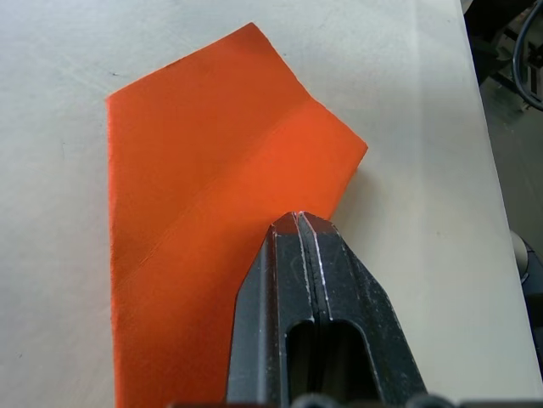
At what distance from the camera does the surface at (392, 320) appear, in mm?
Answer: Depth: 62 millimetres.
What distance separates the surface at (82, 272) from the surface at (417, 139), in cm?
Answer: Estimated: 17.1 centimetres.
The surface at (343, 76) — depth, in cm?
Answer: Approximately 19.2 centimetres.
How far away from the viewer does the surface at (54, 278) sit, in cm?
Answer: 9.0 centimetres.
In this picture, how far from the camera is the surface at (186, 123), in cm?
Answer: Maybe 11.0 centimetres.
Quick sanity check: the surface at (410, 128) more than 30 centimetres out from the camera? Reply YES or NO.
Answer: NO
